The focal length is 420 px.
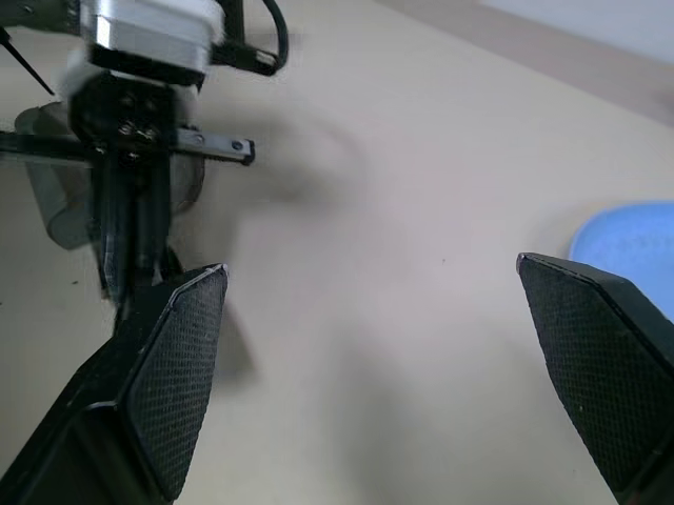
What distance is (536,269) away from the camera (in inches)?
3.71

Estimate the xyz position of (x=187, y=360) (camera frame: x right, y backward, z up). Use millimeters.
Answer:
(-26, -74, -19)

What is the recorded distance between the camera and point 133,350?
0.06 m

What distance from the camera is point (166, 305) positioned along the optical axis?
2.79 inches

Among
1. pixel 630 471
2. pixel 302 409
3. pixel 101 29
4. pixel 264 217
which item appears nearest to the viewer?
pixel 630 471

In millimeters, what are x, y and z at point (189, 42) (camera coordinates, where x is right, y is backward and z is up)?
(-54, -155, 79)

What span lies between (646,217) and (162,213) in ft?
0.89

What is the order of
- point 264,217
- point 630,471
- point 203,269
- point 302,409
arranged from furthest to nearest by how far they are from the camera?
1. point 264,217
2. point 302,409
3. point 203,269
4. point 630,471

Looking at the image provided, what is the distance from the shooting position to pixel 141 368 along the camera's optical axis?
60 millimetres

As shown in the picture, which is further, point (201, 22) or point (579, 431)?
point (201, 22)

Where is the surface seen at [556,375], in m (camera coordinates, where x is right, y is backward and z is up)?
(0.046, -0.085, -0.025)

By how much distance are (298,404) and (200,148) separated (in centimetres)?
13.7

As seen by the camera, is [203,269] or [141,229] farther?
[141,229]

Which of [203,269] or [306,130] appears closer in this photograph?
[203,269]

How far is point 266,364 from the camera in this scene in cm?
21.8

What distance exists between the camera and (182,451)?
7.0cm

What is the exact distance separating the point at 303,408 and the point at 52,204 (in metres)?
0.20

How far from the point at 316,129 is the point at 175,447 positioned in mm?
308

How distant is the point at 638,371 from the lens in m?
0.06

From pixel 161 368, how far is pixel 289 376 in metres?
0.16

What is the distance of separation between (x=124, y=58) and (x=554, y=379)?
0.565 ft

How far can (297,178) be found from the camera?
0.30m

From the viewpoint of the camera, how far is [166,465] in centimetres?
6.5
